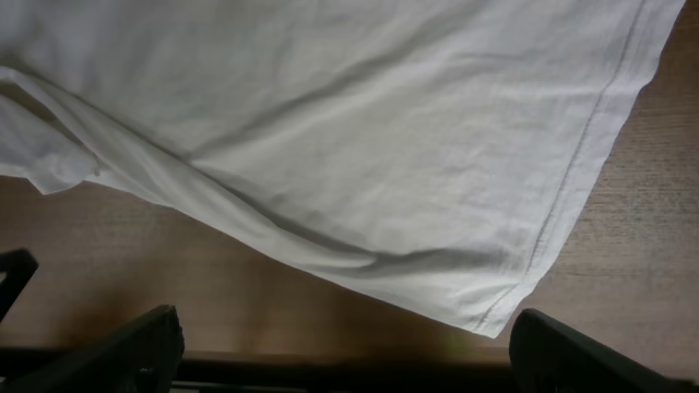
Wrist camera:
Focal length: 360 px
sideways and vertical correction to aim the gripper at the cloth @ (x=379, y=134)? Reply in plain English. About 21 mm right and 9 mm up.
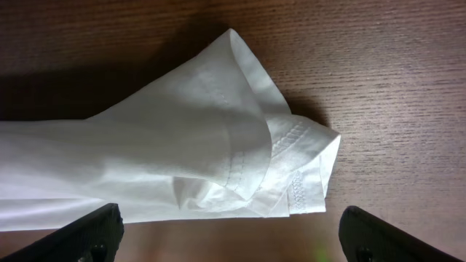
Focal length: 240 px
sideways and vertical correction to aim the gripper at the cloth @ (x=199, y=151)? Reply in plain English. About 17 mm left and 7 mm up.
